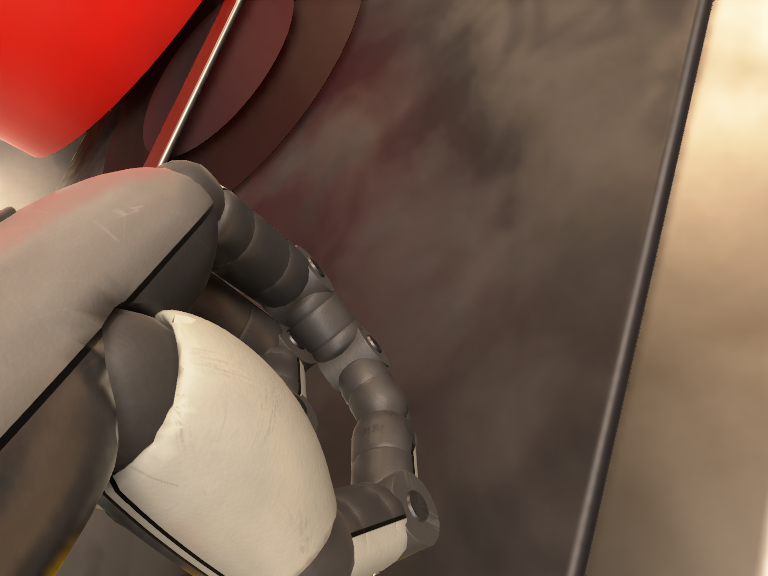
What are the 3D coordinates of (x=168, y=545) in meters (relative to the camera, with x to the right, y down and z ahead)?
(-0.026, 0.031, 0.081)

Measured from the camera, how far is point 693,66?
17.8cm

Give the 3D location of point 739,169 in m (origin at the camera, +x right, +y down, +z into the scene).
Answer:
(0.084, -0.028, 0.160)

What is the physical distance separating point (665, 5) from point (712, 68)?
2.7cm

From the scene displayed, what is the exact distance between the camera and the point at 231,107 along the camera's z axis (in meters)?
0.314

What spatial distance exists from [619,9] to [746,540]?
148 millimetres

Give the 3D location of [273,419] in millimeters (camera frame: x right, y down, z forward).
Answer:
(-13, 16, 82)

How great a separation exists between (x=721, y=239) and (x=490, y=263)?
5.8 cm

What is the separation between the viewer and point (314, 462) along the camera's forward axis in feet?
0.291

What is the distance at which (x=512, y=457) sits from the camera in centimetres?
15.9

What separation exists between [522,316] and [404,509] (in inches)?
2.80

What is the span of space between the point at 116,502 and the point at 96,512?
19.8 centimetres

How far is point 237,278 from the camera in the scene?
0.132 metres

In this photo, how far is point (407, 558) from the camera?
6.45 inches

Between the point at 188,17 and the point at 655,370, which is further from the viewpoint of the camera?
the point at 188,17

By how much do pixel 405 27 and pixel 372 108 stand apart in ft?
0.125

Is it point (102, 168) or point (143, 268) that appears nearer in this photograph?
point (143, 268)

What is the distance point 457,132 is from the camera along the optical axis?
22.0 cm

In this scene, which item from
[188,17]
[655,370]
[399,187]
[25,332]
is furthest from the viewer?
[188,17]

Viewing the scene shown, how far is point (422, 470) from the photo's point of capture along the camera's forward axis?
172 millimetres

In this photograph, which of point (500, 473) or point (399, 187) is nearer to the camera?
point (500, 473)

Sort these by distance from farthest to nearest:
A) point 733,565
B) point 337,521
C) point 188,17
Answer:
1. point 188,17
2. point 733,565
3. point 337,521

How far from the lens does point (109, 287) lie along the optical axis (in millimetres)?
77
